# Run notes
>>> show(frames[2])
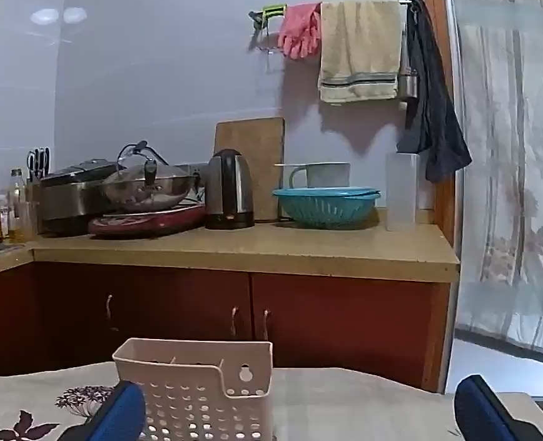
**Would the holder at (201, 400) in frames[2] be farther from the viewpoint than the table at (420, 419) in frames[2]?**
No.

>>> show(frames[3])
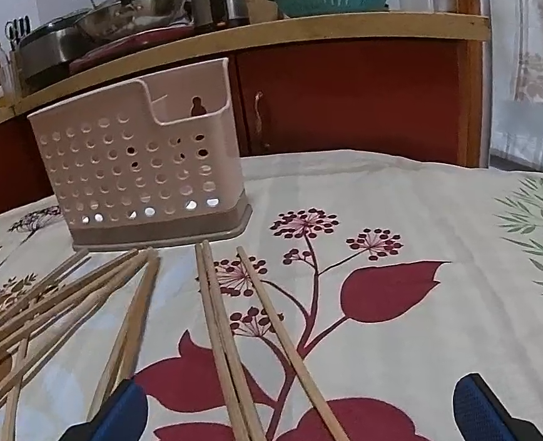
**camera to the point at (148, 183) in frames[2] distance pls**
98.2 centimetres from the camera.

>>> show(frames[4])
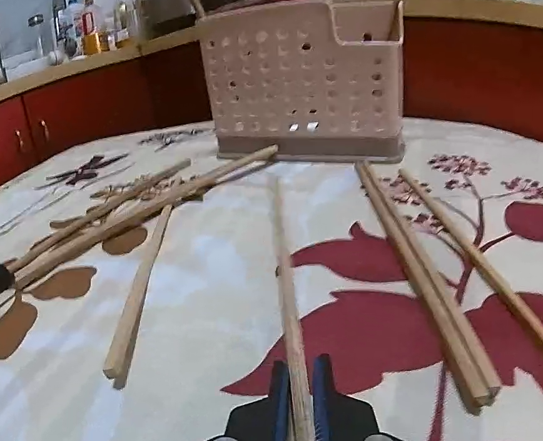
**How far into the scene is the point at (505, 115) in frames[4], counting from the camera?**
Approximately 53.0 centimetres.

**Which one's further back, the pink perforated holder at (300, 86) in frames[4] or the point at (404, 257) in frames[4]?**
I'd go with the pink perforated holder at (300, 86) in frames[4].

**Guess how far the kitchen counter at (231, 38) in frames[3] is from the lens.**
58.9 centimetres from the camera.

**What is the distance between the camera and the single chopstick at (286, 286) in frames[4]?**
It's roughly 17.3 centimetres from the lens.

